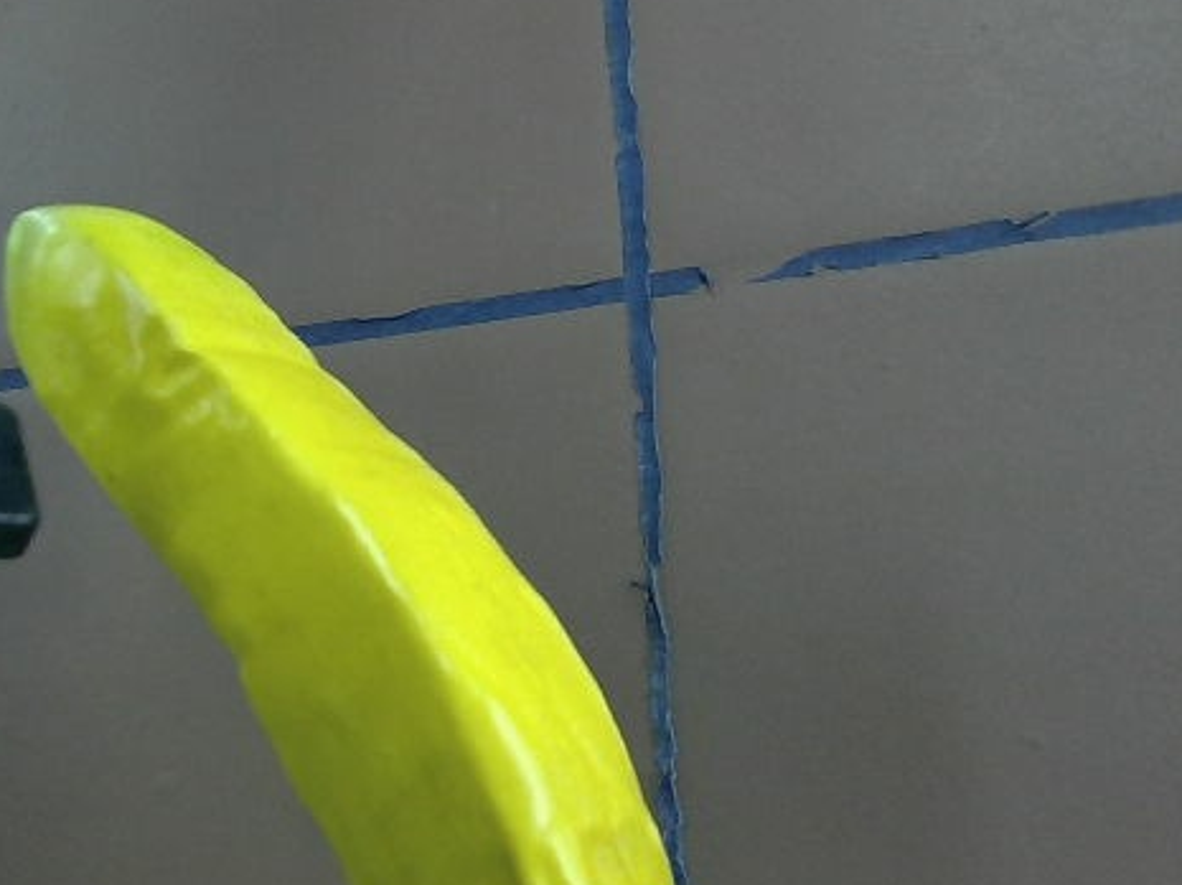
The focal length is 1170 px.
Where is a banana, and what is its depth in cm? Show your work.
Position in the image: (430, 710)
Endpoints: (253, 703), (509, 562)
Apparent span = √((509 - 253)² + (703 - 562)²) = 292 px
Actual span ≈ 3.3 cm
Distance = focal length × actual span / apparent span = 1170 × 3.3 / 292 = 13.2 cm
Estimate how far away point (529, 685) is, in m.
0.125
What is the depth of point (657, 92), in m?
0.448
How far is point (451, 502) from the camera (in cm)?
14.1
